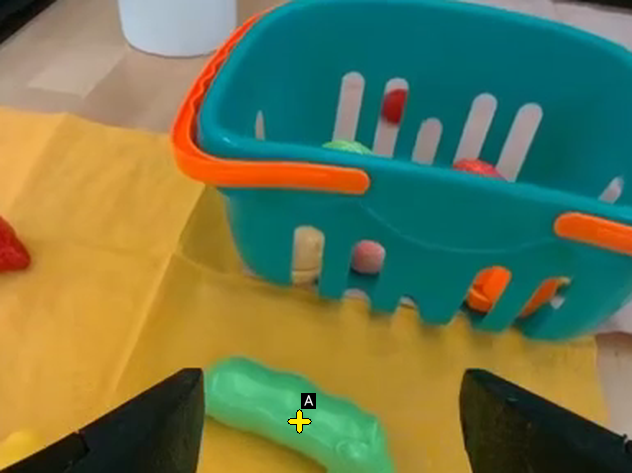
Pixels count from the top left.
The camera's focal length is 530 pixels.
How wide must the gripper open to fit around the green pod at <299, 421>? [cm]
2.6 cm or so.
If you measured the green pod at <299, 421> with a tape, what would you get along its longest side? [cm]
About 8.2 cm, I think.
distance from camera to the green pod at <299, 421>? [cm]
It's 20.6 cm away.
